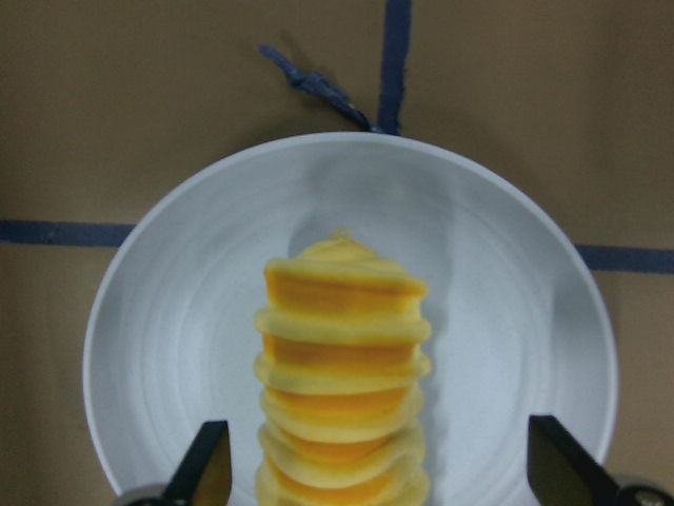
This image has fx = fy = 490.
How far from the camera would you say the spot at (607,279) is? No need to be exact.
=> 21cm
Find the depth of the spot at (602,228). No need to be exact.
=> 20cm
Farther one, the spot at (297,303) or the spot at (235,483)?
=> the spot at (235,483)
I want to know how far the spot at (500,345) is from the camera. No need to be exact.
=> 21cm
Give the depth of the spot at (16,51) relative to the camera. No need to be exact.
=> 20cm
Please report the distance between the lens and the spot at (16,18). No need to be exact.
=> 20cm
